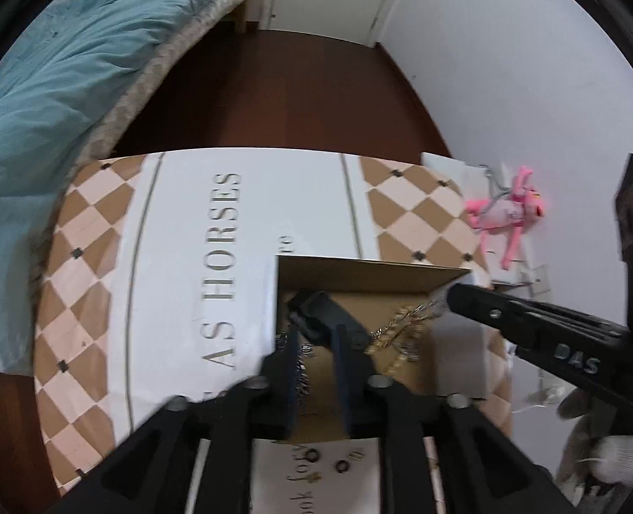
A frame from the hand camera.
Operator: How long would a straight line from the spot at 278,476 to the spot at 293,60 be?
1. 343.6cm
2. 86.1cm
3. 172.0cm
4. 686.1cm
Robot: 3. 172.0cm
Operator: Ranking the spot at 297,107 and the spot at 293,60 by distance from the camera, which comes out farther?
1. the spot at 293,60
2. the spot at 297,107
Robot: 1. the spot at 293,60
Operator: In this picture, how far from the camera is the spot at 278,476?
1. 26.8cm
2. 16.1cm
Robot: 2. 16.1cm
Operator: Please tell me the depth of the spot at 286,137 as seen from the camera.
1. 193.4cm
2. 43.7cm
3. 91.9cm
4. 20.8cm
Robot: 3. 91.9cm
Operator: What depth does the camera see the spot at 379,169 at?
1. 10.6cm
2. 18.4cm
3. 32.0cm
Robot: 3. 32.0cm
